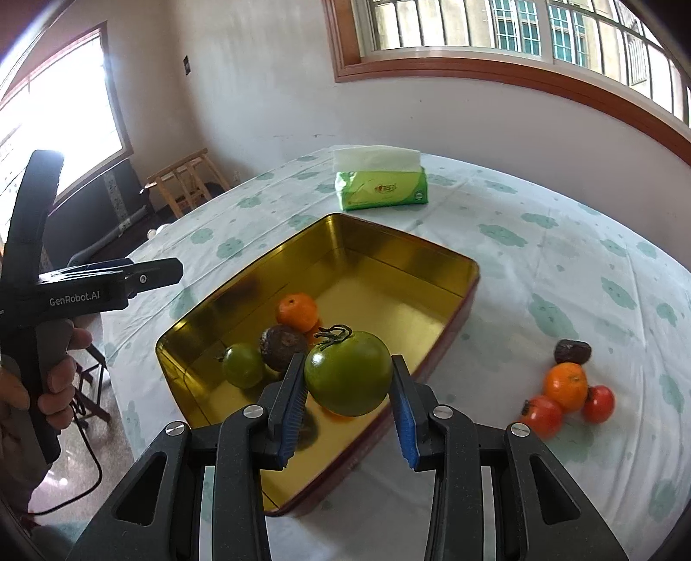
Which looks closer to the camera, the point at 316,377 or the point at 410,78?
the point at 316,377

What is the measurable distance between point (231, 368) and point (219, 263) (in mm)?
207

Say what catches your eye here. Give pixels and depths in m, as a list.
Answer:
- dark passion fruit [282, 341]: 0.199 m
- gold tin [467, 270]: 0.213 m
- green tissue pack [381, 187]: 0.362 m
- small green tomato [243, 365]: 0.186 m

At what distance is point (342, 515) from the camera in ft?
0.41

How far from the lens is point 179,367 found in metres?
0.21

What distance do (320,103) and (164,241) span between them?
0.91 metres

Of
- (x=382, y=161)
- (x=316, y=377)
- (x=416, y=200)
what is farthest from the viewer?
(x=416, y=200)

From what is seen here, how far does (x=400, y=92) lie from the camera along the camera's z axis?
0.69m

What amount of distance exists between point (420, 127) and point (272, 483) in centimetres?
94.8

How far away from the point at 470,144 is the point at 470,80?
209 mm

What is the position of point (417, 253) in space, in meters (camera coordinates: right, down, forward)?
(0.067, -0.038, 0.246)

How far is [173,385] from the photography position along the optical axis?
0.530ft

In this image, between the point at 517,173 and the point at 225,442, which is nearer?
the point at 225,442

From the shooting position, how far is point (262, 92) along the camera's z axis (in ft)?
3.63

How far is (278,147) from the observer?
132.8cm

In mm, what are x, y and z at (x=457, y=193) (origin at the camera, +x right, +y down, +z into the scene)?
(188, -170, 405)

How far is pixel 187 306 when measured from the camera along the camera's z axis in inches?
11.26

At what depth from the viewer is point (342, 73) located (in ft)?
2.51
